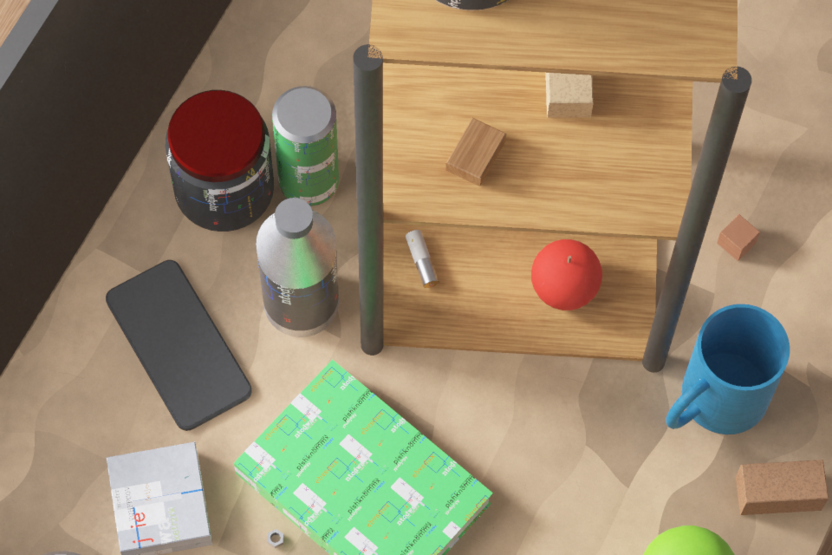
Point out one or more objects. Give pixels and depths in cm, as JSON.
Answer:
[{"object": "phone", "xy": [178, 345], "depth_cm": 201.1}, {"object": "mug", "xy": [736, 360], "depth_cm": 201.6}]

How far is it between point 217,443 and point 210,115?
10.82 inches

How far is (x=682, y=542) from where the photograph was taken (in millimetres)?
1884

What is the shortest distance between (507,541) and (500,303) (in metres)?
0.210

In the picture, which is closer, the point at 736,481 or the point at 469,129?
the point at 469,129

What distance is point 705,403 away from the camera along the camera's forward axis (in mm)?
1952

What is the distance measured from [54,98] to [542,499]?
0.542 meters

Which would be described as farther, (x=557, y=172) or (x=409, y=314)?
(x=409, y=314)

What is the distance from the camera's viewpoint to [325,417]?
6.447ft

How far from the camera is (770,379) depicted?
189.8cm

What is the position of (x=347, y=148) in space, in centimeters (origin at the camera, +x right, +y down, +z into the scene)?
(-6.0, -11.4, 209.3)

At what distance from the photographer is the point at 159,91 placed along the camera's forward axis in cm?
230.6

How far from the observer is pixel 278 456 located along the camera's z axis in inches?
76.83

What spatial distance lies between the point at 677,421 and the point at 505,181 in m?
0.280

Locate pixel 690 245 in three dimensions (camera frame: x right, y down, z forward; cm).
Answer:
(20.5, -2.4, 176.5)

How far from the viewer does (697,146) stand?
6.885 feet

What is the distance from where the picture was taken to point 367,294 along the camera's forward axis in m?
1.893

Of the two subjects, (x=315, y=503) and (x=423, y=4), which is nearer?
(x=423, y=4)
